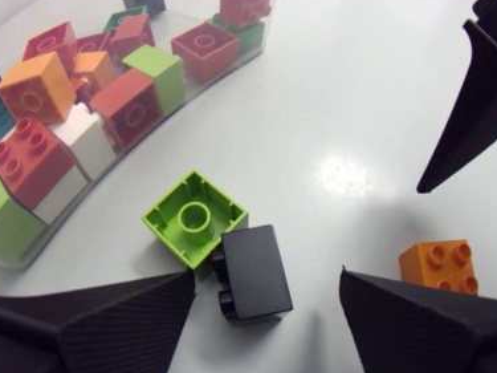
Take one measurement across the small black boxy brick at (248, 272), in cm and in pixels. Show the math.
Actual span ~ 3.1 cm
Edge pixels: (238, 229), (259, 318)
Span in the image = sqrt((259 - 238)**2 + (318 - 229)**2) = 91 px
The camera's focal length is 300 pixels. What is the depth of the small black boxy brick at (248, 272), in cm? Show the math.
Distance = focal length * actual span / span in the image = 300 * 3.1 / 91 = 10.2 cm
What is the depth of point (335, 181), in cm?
15.5
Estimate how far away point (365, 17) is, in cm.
24.8
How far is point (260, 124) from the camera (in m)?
0.170
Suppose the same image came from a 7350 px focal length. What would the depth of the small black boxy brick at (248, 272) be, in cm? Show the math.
Distance = focal length * actual span / span in the image = 7350 * 3.1 / 91 = 250.4 cm
